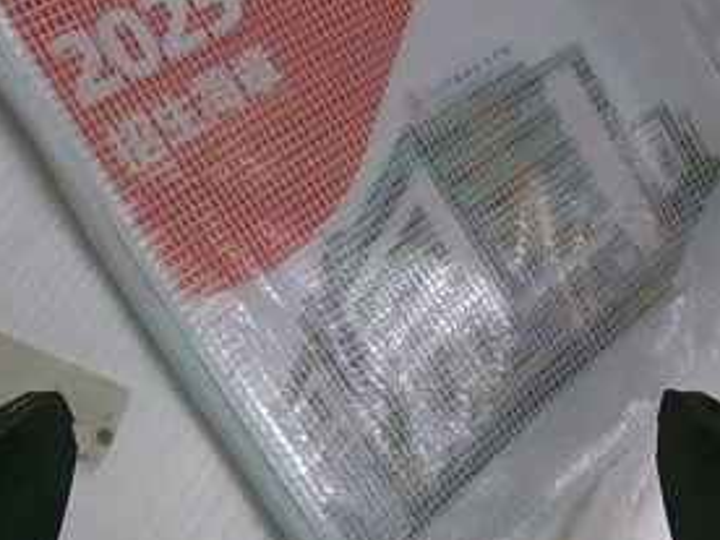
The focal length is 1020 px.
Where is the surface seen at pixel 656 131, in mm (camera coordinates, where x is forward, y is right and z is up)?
(381, 111, 52)

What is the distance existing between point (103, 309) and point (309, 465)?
7.4 cm

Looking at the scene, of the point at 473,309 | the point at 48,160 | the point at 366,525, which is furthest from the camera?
the point at 473,309

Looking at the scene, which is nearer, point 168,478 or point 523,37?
point 168,478

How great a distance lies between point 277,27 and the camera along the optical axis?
311 mm

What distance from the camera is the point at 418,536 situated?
31.4cm

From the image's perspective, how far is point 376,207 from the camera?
0.320 metres

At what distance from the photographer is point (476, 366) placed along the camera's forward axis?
33.2 cm

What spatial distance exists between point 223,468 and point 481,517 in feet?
0.294

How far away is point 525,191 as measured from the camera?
0.349 metres

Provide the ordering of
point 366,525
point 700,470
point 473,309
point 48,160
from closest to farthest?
point 700,470, point 48,160, point 366,525, point 473,309

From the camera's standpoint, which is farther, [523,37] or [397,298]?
[523,37]

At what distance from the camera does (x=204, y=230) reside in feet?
0.961

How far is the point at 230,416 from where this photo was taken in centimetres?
29.0

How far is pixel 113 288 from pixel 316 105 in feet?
0.276

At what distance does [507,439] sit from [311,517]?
0.075 metres

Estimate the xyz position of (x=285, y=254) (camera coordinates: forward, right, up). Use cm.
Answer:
(30.4, -2.2, 0.4)

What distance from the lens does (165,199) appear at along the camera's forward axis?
0.288m

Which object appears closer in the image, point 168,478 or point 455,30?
point 168,478

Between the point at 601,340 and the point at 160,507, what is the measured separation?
16.6cm

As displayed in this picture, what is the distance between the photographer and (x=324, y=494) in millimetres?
300

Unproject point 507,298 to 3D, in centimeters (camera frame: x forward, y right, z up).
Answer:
(34.1, 5.0, -1.0)

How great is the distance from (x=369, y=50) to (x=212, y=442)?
0.131 m
